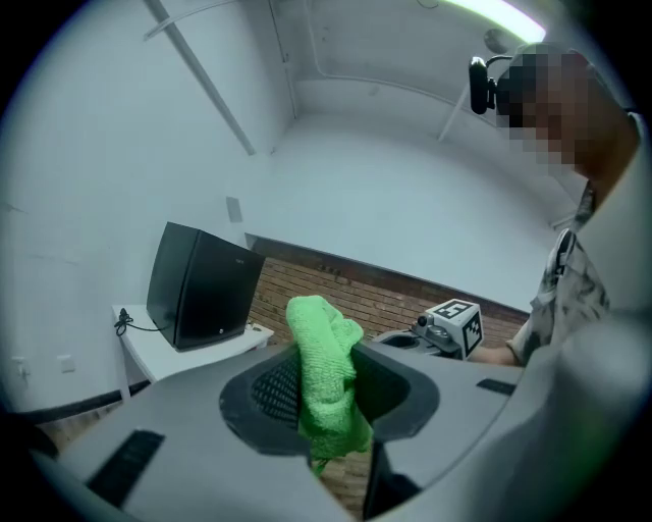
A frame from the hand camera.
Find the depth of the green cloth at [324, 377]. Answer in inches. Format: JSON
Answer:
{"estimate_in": 3.4}
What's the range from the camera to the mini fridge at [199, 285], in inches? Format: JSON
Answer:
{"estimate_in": 18.5}
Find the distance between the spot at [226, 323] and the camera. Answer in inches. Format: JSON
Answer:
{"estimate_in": 25.3}
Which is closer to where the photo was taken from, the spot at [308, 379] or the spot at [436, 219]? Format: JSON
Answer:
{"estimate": "spot at [308, 379]"}
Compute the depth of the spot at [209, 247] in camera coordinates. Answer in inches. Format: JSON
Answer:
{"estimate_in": 19.0}
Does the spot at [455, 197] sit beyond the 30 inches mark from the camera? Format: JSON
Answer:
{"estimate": true}
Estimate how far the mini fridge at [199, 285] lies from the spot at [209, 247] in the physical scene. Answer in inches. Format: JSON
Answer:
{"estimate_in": 5.8}
